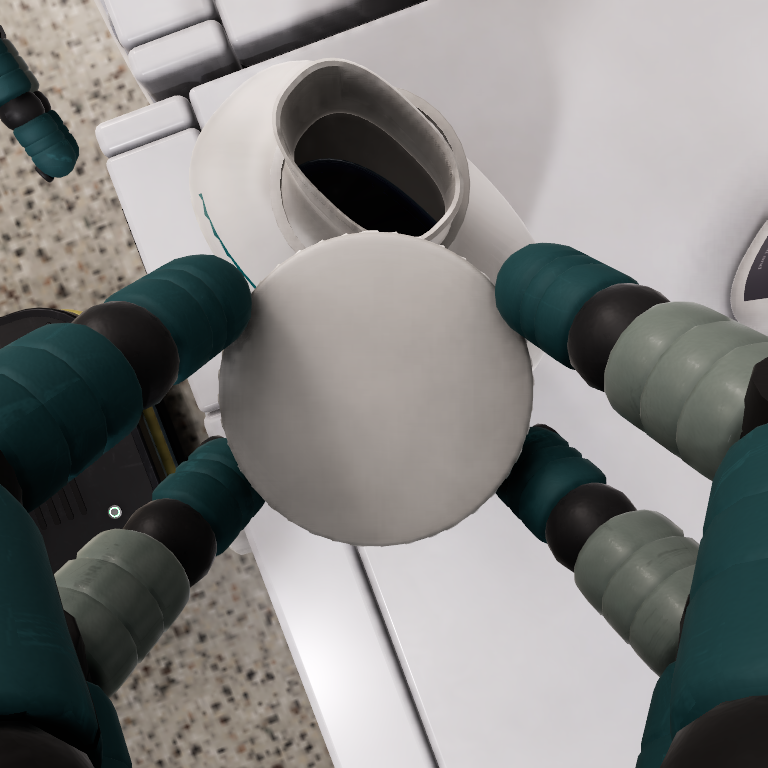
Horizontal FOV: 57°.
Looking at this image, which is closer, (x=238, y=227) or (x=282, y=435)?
(x=282, y=435)

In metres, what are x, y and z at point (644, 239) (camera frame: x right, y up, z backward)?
(0.182, 0.101, -0.491)

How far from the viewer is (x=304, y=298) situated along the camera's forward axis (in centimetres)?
11.9

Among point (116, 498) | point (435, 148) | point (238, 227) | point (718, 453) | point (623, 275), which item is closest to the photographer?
point (718, 453)

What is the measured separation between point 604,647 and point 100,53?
4.293ft

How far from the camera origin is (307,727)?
135.2 centimetres

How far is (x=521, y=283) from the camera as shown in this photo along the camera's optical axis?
109mm

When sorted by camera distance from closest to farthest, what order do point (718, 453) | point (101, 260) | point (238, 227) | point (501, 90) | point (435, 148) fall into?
point (718, 453) → point (435, 148) → point (238, 227) → point (501, 90) → point (101, 260)

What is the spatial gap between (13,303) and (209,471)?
136.7 centimetres

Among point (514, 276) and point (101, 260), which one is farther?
point (101, 260)

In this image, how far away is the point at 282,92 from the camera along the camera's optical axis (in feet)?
0.518

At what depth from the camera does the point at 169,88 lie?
51.1 cm

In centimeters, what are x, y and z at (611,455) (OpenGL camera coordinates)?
(16.1, -5.1, -49.8)

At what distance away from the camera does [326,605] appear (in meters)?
0.501

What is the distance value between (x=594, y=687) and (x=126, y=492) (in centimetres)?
79.6

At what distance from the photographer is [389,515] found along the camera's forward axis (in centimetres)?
12.0

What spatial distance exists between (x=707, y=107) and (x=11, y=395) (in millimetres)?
524

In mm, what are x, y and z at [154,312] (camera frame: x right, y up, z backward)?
(-32, 10, -99)

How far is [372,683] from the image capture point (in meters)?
0.504

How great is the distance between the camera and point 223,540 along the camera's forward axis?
12.2 cm

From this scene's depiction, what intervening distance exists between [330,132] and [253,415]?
0.993ft

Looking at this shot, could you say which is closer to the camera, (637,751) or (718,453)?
(718,453)

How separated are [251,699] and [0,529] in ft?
4.700
